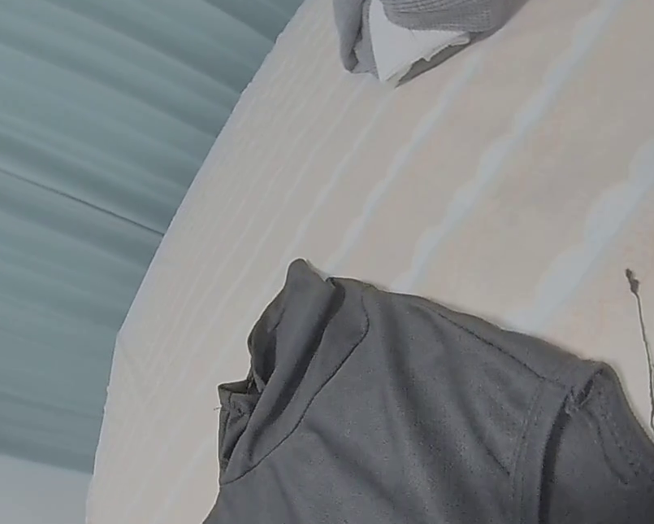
Can you tell how far the spot at x=652, y=446 is from the camera (m)? Round it. Return JSON. -> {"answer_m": 0.09}
How far away does the spot at x=35, y=156 sit from the point where this was shot (m)? Round it. Return JSON. -> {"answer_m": 1.30}
Say how far the spot at x=412, y=238 is from the spot at x=141, y=78. (Unit: m) Round it. Return JSON. -> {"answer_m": 1.37}
Tell me the distance from the viewpoint to the spot at x=573, y=311. (Unit: m) Round it. Return JSON. -> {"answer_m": 0.14}
